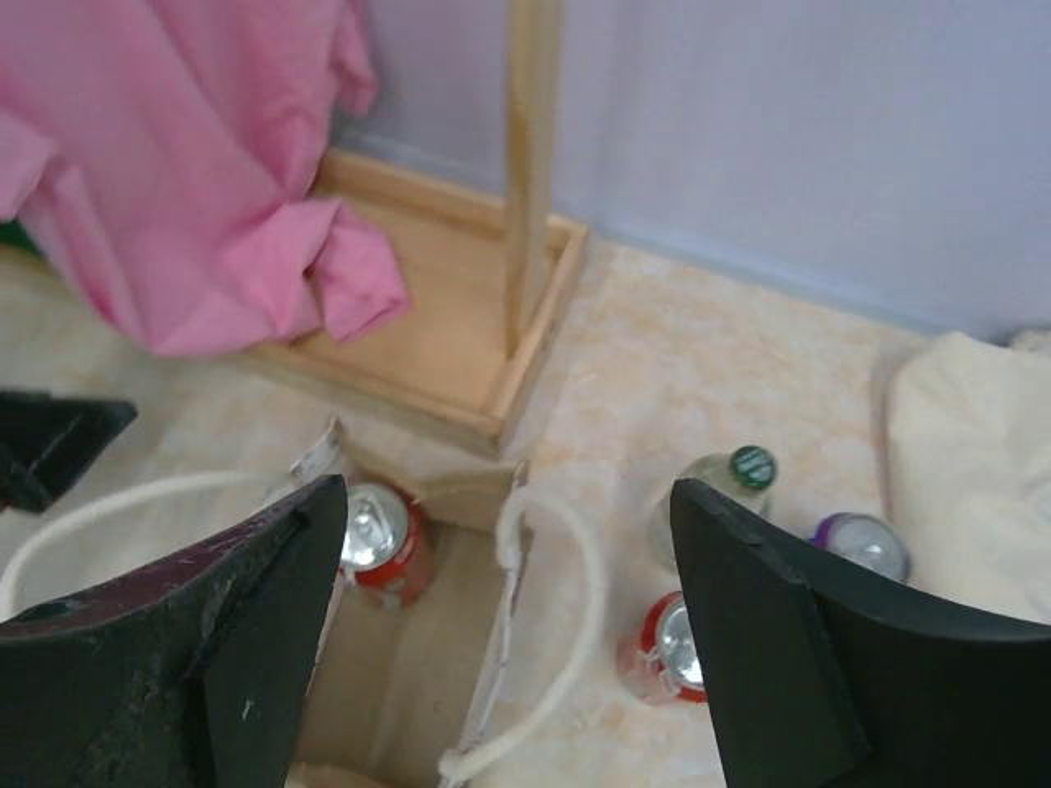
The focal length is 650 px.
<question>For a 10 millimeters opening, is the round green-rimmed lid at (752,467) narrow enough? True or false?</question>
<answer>false</answer>
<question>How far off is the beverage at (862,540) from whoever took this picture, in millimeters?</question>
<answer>406 millimeters from the camera.</answer>
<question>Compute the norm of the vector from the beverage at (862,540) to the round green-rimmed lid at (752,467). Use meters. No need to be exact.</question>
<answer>Estimated: 0.11 meters.</answer>
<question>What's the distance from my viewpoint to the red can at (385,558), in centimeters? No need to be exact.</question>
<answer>Depth: 39 centimeters.</answer>
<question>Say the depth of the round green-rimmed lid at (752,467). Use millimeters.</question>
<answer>About 369 millimeters.</answer>
